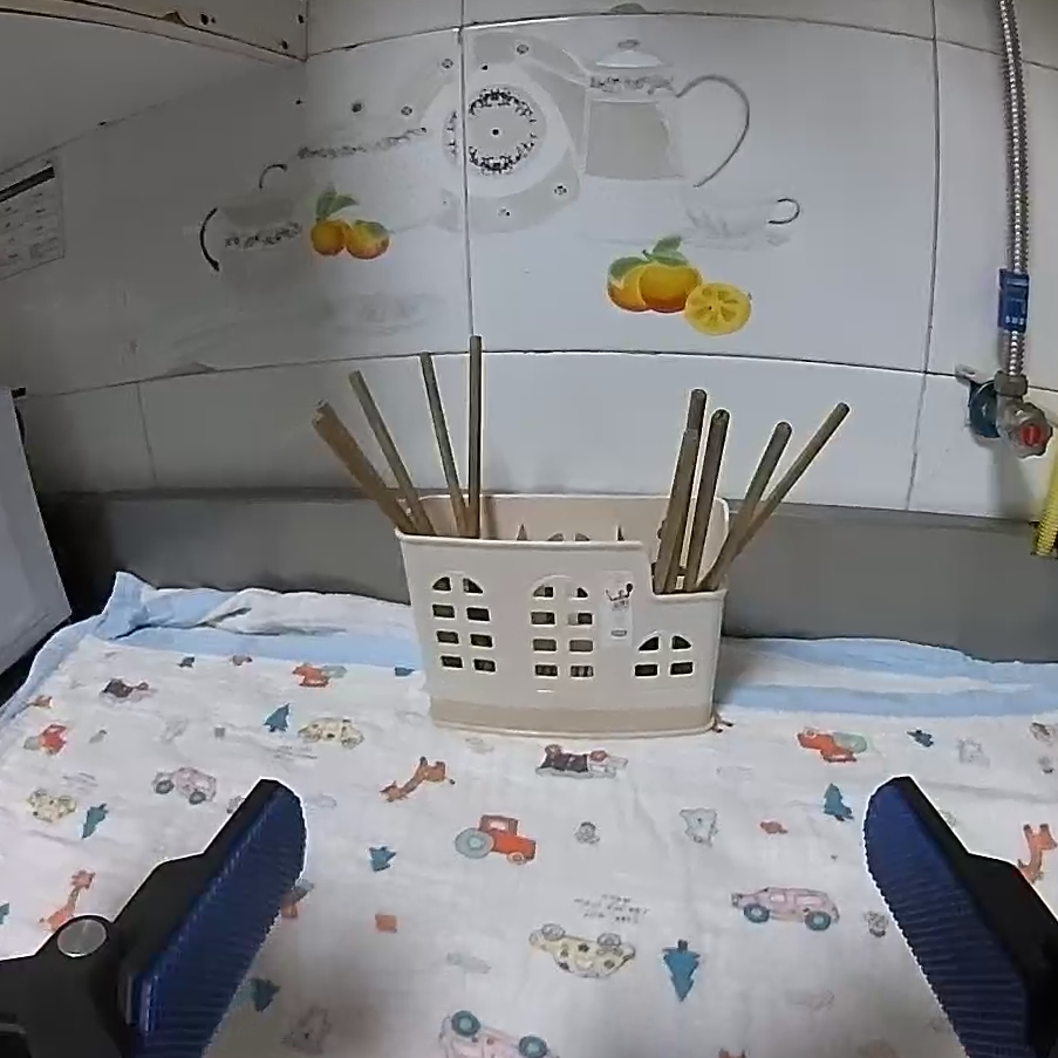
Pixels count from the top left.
Relative to the photo, should the utensil holder at column 565, row 629 be pushed down or up so it arrives at the printed cloth at column 582, row 963?
down

Quick check: is the utensil holder at column 565, row 629 less than 10 in wide? Yes or no?
Yes.

